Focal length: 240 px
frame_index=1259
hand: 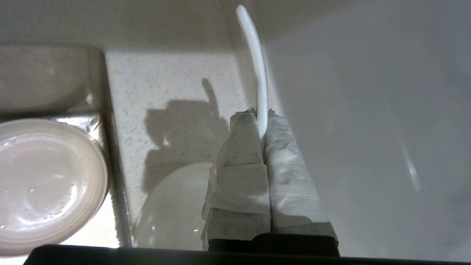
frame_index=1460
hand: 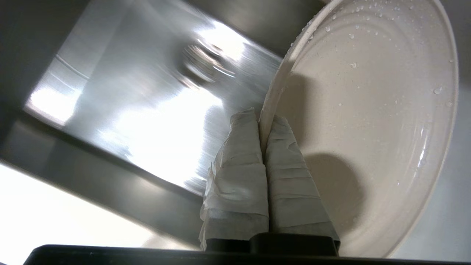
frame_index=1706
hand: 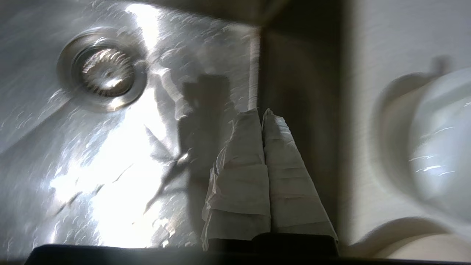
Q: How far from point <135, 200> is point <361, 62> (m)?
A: 0.356
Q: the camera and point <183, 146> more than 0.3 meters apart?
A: Yep
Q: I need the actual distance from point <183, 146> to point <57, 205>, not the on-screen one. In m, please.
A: 0.198
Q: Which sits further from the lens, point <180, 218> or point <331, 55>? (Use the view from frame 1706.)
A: point <180, 218>
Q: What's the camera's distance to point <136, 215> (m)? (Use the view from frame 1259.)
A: 0.239
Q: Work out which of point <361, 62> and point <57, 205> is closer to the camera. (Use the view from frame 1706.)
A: point <361, 62>
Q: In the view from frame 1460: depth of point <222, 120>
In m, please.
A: 0.512
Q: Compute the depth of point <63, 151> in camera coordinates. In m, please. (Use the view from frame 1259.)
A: 0.404
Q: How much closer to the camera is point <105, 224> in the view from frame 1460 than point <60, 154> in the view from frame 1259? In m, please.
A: 0.118
